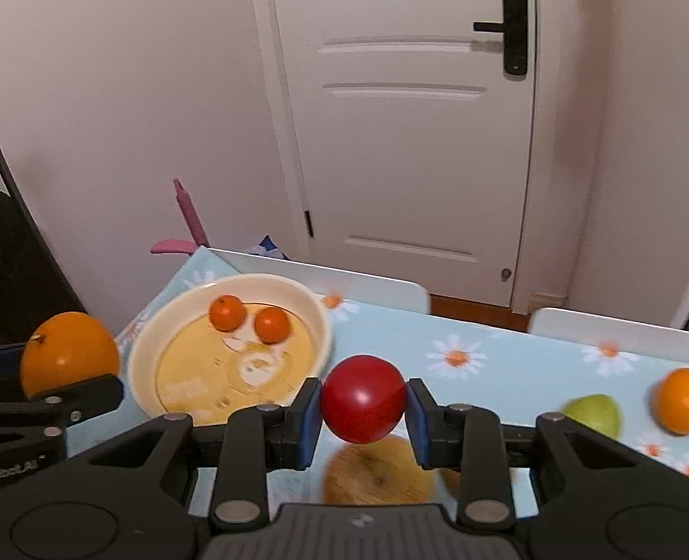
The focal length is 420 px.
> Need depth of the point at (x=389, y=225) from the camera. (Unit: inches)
57.3 inches
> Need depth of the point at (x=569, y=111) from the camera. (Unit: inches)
37.9 inches
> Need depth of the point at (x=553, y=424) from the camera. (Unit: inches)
3.3 inches
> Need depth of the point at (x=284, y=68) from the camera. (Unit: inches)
48.2 inches
